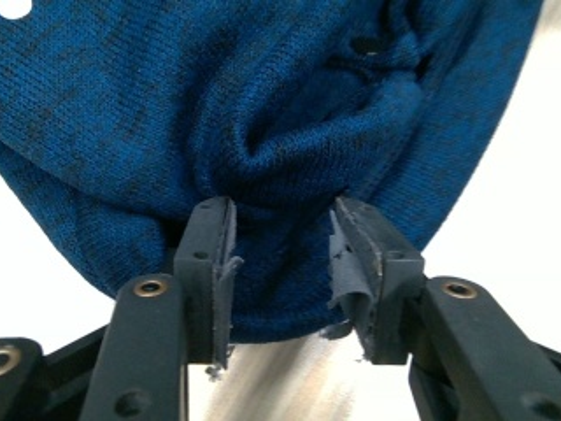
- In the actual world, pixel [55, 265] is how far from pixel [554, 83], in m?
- 0.214 metres
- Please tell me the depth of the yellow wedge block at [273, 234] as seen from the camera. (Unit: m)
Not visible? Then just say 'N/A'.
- N/A
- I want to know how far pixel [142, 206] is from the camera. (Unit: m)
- 0.095 metres
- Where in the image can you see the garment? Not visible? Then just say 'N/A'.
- [144, 114]
